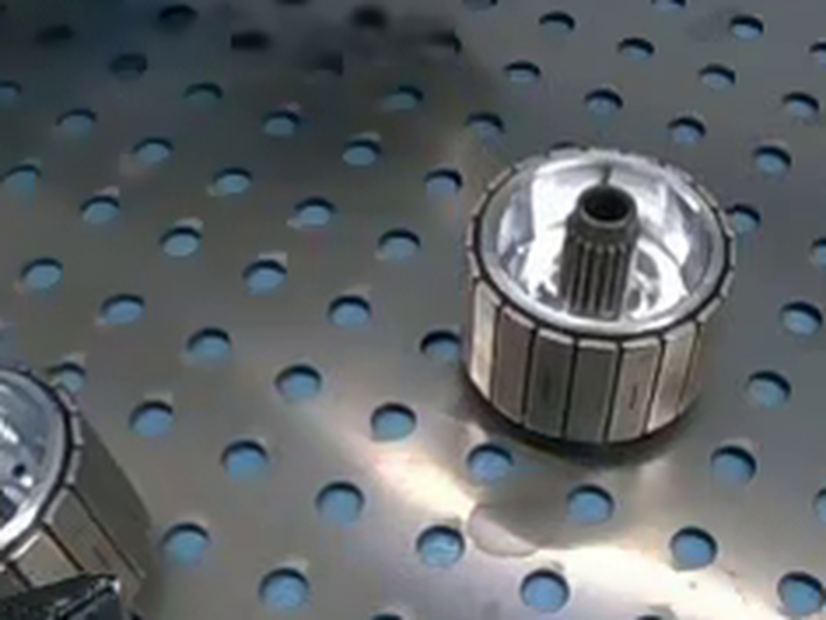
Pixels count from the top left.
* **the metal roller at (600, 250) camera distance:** 20 centimeters
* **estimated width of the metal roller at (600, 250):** 4 centimeters
